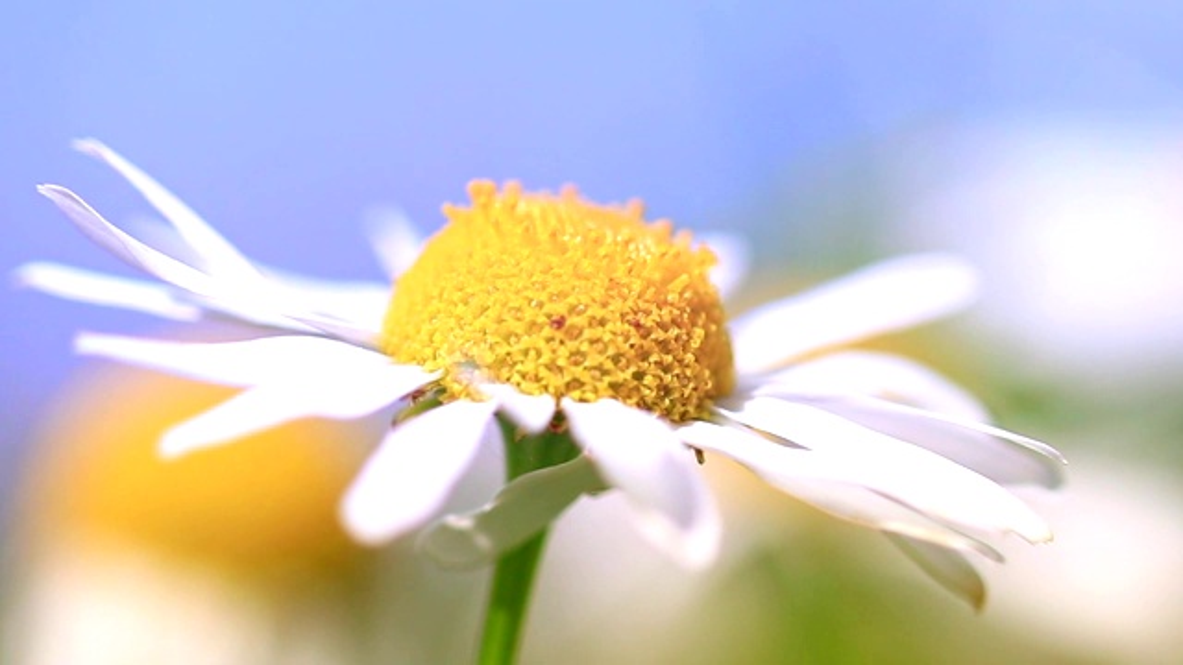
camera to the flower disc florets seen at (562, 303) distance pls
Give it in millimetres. 59 millimetres
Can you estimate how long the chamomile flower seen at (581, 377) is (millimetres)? 25 millimetres
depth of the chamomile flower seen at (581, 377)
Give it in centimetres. 5.7 centimetres
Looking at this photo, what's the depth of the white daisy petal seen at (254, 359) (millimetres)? 56 millimetres
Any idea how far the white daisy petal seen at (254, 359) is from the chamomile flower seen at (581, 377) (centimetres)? 0.8 centimetres
